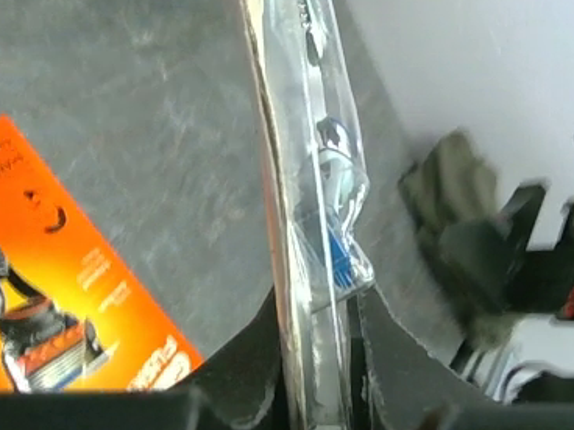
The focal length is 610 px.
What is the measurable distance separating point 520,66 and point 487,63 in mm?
45

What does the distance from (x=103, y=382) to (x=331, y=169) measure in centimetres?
25.5

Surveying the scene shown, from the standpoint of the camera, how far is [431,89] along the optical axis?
0.87 meters

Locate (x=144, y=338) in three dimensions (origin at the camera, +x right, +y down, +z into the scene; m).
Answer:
(-0.076, 0.067, 0.338)

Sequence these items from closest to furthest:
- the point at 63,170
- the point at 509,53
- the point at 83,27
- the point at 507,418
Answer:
the point at 507,418, the point at 63,170, the point at 83,27, the point at 509,53

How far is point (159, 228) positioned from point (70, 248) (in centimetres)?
9.4

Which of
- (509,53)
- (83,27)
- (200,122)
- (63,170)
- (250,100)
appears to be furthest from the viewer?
(509,53)

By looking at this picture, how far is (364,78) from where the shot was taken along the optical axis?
2.666 ft

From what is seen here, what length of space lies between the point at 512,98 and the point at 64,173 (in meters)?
0.65

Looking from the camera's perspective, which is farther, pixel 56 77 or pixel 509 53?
pixel 509 53

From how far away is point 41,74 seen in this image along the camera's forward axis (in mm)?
378

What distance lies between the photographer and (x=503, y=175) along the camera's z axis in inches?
33.57

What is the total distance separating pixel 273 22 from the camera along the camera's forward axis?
0.08 m

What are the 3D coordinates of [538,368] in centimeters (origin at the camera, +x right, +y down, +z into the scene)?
(38.5, 23.5, 90.8)

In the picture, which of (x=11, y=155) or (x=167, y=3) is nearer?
(x=11, y=155)

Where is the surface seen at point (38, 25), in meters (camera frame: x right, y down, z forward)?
(-0.154, -0.118, 0.390)

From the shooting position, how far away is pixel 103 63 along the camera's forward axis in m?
0.43

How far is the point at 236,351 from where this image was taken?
0.308 ft

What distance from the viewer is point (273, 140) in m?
0.08

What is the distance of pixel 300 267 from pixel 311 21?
0.123ft

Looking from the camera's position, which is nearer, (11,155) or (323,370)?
(323,370)

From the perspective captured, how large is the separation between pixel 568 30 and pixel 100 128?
645 millimetres

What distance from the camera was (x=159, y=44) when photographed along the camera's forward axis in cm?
48.3
